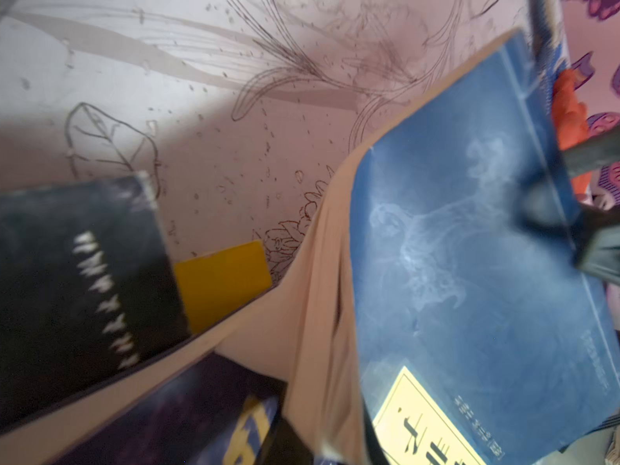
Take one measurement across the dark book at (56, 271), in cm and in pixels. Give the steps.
Actual span ≈ 4.7 cm
Opposite edges: (43, 187), (76, 392)
Apparent span = √((76 - 43)² + (392 - 187)²) = 208 px
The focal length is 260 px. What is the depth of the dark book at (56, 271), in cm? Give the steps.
Distance = focal length × actual span / apparent span = 260 × 4.7 / 208 = 5.9 cm
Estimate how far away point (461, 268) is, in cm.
9.8
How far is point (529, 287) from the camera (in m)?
0.103
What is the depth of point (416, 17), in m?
0.203
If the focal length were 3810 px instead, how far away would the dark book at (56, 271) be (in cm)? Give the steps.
Distance = focal length × actual span / apparent span = 3810 × 4.7 / 208 = 86.1 cm
